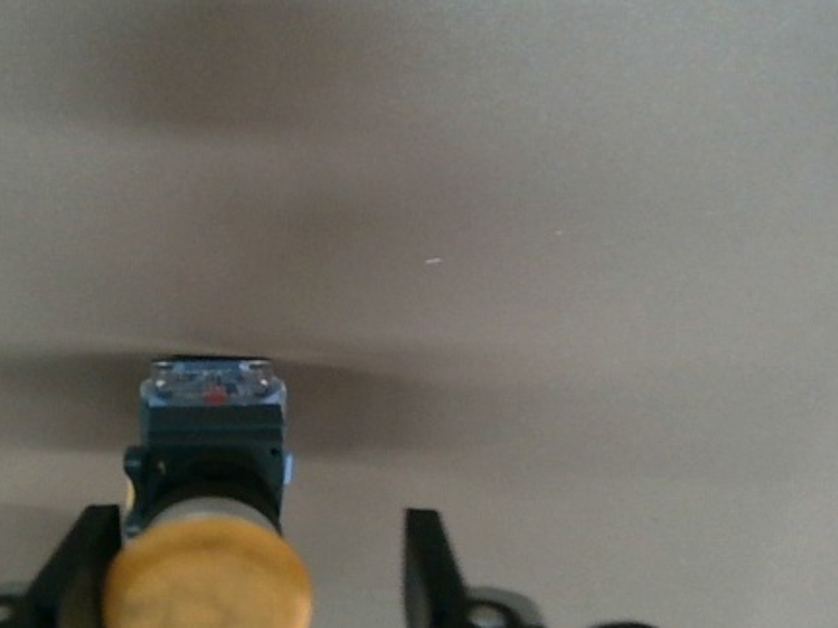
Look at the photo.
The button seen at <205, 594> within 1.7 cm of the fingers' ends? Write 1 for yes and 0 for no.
0
